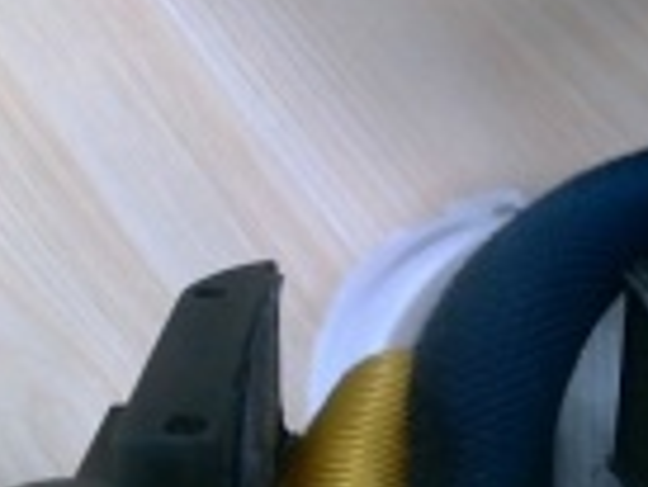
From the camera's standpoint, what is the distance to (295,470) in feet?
0.319

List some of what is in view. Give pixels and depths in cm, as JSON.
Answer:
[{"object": "navy shoe", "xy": [522, 437], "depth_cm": 9.3}]

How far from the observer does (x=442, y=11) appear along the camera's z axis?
0.197 m

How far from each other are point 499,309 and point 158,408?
35mm

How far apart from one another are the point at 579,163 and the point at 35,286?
109 millimetres

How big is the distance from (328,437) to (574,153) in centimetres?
10.7

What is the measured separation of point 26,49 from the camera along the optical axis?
8.53 inches

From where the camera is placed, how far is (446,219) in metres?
0.191

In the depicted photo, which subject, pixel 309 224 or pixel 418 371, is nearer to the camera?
pixel 418 371

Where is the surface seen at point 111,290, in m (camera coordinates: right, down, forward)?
(-0.042, 0.010, 0.205)

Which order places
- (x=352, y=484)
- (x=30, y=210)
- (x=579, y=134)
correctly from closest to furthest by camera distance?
(x=352, y=484)
(x=579, y=134)
(x=30, y=210)

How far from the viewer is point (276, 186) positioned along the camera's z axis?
0.655 ft

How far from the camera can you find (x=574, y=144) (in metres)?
0.188

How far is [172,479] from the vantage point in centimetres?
7.3

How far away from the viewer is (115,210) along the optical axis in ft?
0.678

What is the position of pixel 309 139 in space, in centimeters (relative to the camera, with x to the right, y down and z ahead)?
(-0.2, -2.0, 20.0)
